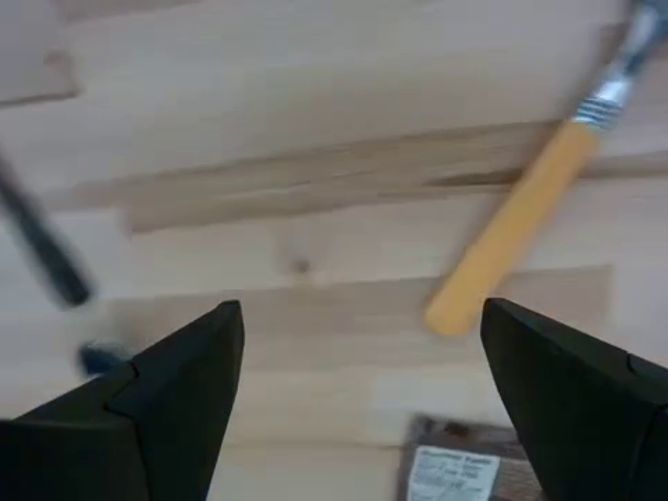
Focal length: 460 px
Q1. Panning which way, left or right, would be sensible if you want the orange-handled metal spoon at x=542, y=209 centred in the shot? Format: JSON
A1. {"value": "right"}

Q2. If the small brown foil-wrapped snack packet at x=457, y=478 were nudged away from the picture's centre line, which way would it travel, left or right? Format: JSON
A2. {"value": "right"}

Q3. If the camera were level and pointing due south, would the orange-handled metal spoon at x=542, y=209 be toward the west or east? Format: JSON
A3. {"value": "west"}

